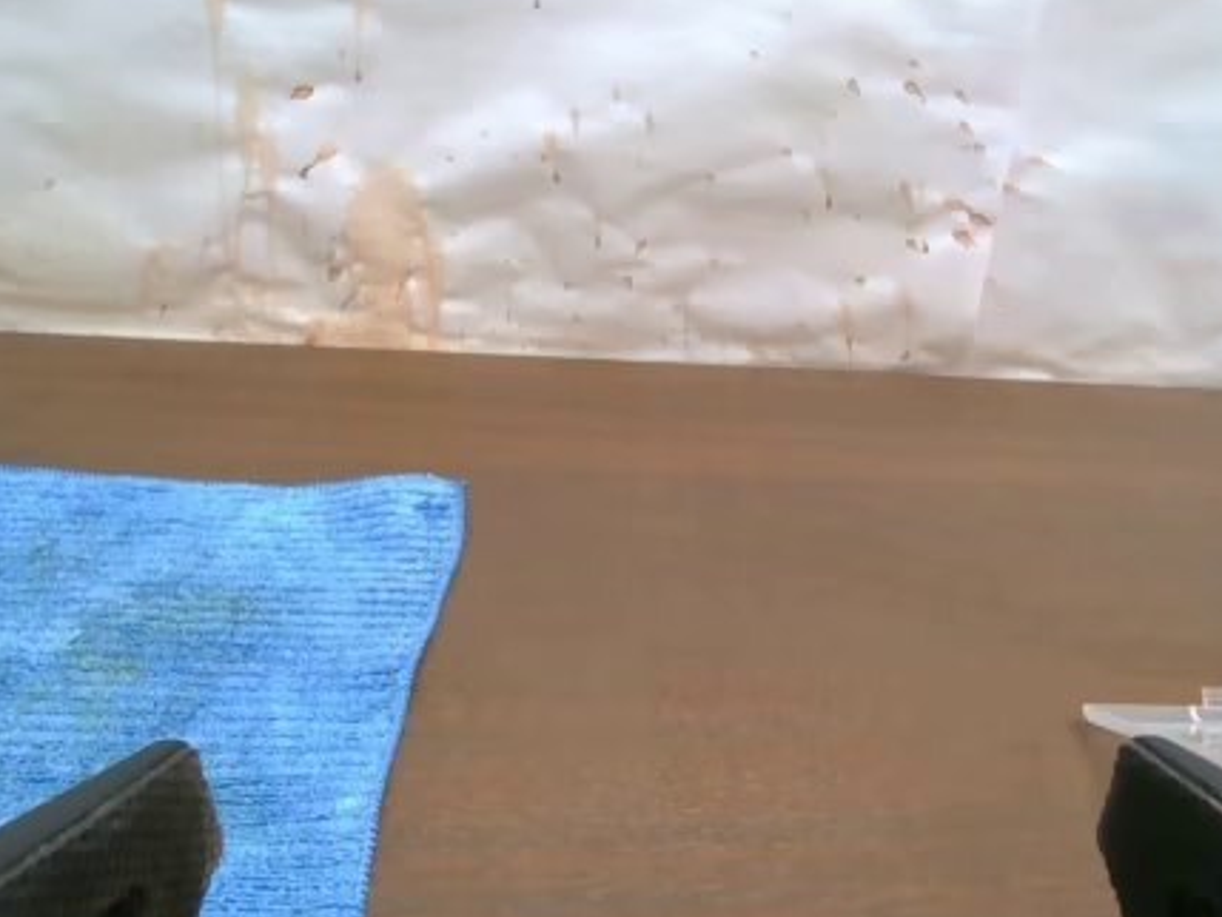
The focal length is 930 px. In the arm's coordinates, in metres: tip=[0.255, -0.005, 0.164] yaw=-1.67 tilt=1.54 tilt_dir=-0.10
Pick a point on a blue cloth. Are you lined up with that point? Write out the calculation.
Blue cloth: at (12, 622)
Where the gripper would land, going straight down: below the picture
Error right in the picture: about -0.244 m
Error up in the picture: about 0.202 m
Picture right, in the arm's axes = (cos(yaw), sin(yaw)) = (cos(-1.67), sin(-1.67)) = (-0.099, -0.995)
Picture up, in the arm's axes = (-sin(yaw), cos(yaw)) = (0.995, -0.099)
Move = error right * picture right + error up * picture up = -0.244 * (-0.099, -0.995) + 0.202 * (0.995, -0.099) = (0.225, 0.223) m
New position = tip + move = (0.255, -0.005) + (0.225, 0.223) = (0.480, 0.218) m
Distance to move = sqrt(0.225^2 + 0.223^2) = 0.317 m
Lined up (within 0.02 m)? 0.317 >= 0.02, so no
